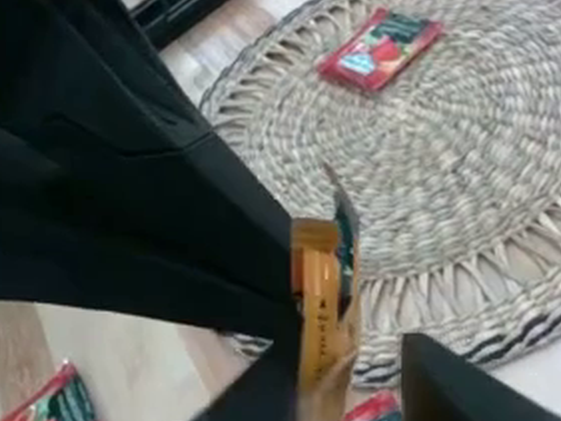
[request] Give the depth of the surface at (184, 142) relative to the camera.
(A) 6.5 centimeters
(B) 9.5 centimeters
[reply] (B) 9.5 centimeters
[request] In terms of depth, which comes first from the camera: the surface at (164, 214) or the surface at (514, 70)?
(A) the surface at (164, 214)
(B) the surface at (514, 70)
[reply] (A) the surface at (164, 214)
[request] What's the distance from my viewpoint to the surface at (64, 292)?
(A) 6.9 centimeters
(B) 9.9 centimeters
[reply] (B) 9.9 centimeters
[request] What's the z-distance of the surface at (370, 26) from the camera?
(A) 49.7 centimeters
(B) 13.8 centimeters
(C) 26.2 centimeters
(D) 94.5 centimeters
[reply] (A) 49.7 centimeters
